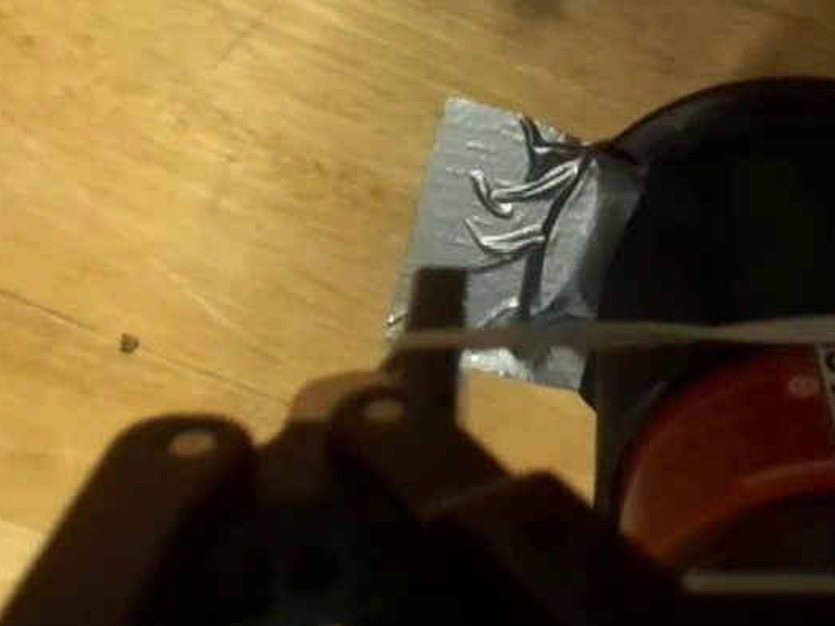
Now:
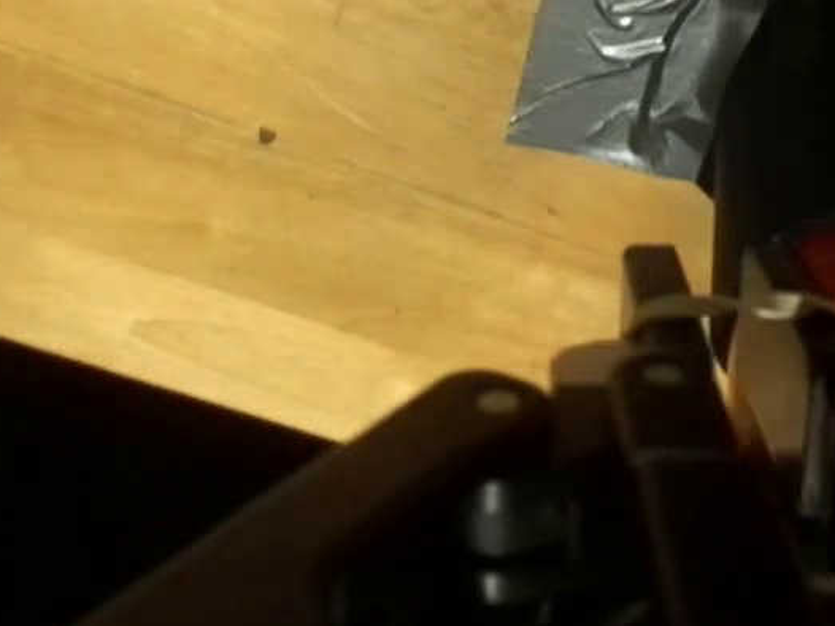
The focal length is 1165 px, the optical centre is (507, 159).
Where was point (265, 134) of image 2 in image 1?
[128, 341]
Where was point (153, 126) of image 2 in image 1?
[6, 332]
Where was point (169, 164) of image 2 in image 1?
[19, 379]
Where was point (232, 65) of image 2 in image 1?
[99, 260]
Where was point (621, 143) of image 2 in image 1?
[501, 347]
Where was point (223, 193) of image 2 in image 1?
[76, 413]
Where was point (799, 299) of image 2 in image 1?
on the gripper
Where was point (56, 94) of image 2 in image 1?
out of view
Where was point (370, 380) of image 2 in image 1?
out of view
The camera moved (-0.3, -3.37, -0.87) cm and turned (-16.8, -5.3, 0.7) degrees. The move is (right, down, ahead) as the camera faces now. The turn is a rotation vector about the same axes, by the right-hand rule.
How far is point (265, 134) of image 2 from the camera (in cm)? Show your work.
Same point in image 1: (128, 341)
Lens distortion: small
Without the rotation = (128, 341) rotated by (16.8, 5.3, -0.7) degrees = (246, 0)
Disparity in y = 0 − 134 = -134 px
Pixels from centre = 0 − 159 = -159 px
Depth = (focal length × move down − pixels from centre × move ahead) ÷ disparity = (1165 × (-3.37) − (-159) × (-0.87)) ÷ (-134) = (-3926.05 − 138.33) ÷ (-134) = -4064.38 ÷ (-134) = 30.3 cm
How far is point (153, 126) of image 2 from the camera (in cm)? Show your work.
Same point in image 1: (6, 332)
Lens distortion: small
Without the rotation = (6, 332) rotated by (16.8, 5.3, -0.7) degrees = (130, -7)
Disparity in y = -7 − 126 = -133 px
Pixels from centre = -7 − 159 = -166 px
Depth = (focal length × move down − pixels from centre × move ahead) ÷ disparity = (1165 × (-3.37) − (-166) × (-0.87)) ÷ (-133) = (-3926.05 − 144.42) ÷ (-133) = -4070.47 ÷ (-133) = 30.6 cm
